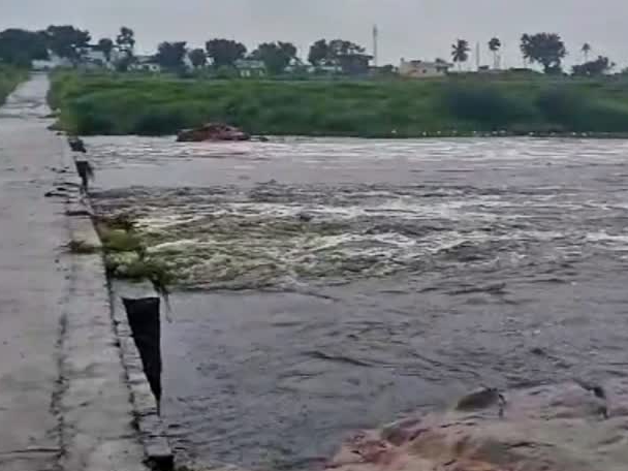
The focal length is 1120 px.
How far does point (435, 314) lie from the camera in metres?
11.1

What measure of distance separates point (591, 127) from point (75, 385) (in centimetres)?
5515

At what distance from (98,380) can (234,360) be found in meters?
3.53

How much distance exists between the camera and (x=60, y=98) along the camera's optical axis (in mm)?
61888

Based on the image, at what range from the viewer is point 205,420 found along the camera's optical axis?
7645mm

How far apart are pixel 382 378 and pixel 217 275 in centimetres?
446

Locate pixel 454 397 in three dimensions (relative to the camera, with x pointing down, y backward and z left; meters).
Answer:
(1.18, -8.23, -1.03)

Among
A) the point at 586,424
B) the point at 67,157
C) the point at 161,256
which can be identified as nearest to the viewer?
the point at 586,424

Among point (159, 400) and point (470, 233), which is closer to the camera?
point (159, 400)

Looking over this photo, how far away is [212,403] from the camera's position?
8069mm

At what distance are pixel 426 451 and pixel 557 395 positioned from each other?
151 centimetres

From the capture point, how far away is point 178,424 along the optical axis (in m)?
7.58

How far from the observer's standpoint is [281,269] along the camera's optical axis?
43.7 ft

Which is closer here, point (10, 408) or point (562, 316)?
point (10, 408)

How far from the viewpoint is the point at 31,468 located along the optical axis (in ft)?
14.7

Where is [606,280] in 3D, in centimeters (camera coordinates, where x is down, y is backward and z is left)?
(52, -1301, -339)

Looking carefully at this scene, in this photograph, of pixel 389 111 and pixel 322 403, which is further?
pixel 389 111

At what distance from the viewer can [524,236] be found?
16.6 metres

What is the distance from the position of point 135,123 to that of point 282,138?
27.1 ft

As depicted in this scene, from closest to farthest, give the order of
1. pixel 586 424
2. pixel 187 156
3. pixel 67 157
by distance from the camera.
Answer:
pixel 586 424
pixel 67 157
pixel 187 156

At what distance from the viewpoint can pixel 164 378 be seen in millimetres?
8731

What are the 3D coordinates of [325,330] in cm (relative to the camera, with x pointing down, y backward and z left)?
(86, -1030, -11)

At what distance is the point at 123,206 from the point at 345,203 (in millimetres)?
4072
